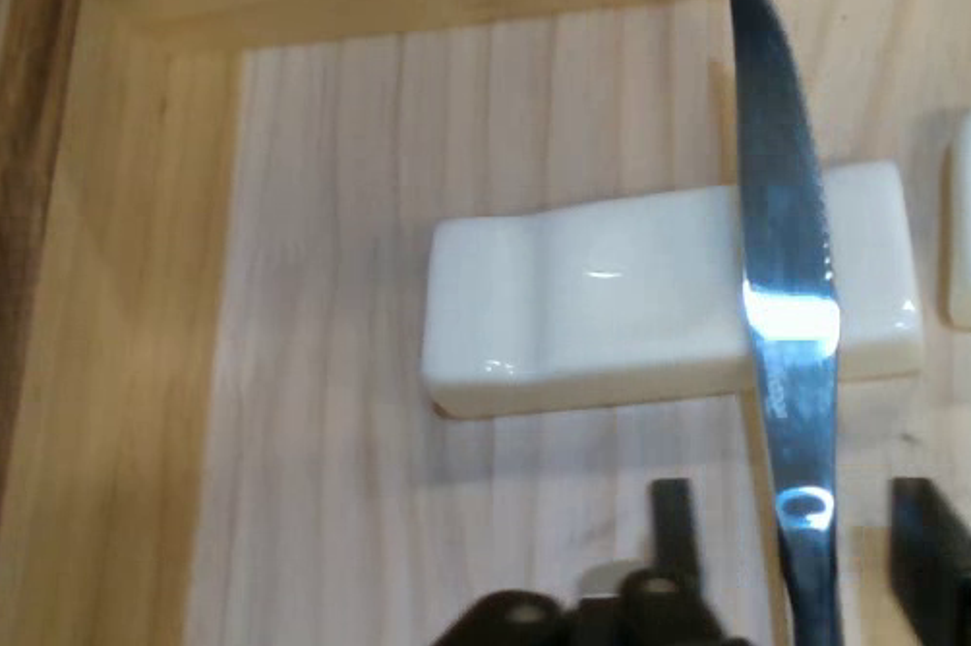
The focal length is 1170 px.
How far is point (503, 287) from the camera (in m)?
0.251
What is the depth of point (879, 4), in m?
0.270
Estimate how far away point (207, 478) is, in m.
0.275
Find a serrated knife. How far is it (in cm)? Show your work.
Position in the image: (786, 287)
Edge pixels: (752, 342), (838, 330)
Size in pixels = sqrt((838 - 752)^2 + (342 - 330)^2) = 87 px
Actual size: about 1.7 cm
Depth = focal length * actual size / size in pixels = 1170 * 1.7 / 87 = 22.9 cm
